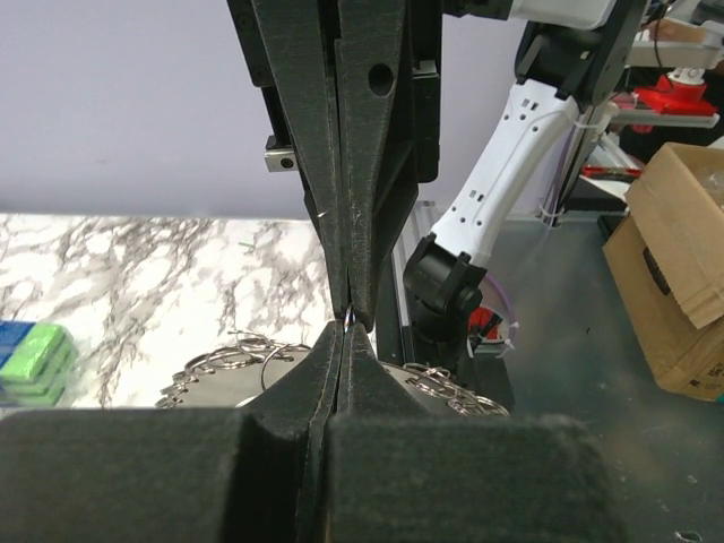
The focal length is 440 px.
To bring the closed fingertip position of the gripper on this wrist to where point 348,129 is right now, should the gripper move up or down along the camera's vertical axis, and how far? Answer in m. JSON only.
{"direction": "up", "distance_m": 0.065}

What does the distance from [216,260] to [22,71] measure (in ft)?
1.262

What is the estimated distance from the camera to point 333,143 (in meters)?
0.142

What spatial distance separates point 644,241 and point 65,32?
2.734ft

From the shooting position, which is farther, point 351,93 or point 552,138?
point 552,138

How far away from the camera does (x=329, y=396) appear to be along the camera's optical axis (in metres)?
0.086

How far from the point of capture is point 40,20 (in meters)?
0.592

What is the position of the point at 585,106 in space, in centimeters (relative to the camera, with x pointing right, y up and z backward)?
(21.9, 16.9, -43.6)

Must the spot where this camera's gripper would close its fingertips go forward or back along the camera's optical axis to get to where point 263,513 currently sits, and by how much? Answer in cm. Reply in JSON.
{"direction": "back", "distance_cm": 10.3}

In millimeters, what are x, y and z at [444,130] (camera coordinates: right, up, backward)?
(129, 239, -723)

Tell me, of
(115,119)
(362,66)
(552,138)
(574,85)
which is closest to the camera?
(362,66)

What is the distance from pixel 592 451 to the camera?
3.2 cm

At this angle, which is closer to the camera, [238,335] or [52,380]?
[52,380]

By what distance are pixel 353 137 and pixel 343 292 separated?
0.162ft

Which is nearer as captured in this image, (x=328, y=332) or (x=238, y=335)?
(x=328, y=332)

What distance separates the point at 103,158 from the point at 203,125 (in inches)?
7.45

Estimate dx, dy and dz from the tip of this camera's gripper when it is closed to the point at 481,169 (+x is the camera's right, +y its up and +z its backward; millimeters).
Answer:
(131, 135, -326)

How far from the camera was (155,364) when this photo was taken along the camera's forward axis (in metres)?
0.541

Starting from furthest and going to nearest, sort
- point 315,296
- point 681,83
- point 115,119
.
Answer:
1. point 681,83
2. point 115,119
3. point 315,296

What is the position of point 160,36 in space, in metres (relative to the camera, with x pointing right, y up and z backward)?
(-0.284, 0.333, -0.607)

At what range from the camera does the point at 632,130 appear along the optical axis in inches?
48.09

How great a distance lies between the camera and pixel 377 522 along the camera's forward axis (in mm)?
29

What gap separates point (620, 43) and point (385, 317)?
406 millimetres

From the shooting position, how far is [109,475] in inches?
1.20

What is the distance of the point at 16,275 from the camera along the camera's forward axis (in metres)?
0.637

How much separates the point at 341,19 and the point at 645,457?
21.84 inches

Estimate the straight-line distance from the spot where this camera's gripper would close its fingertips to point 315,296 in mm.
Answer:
496
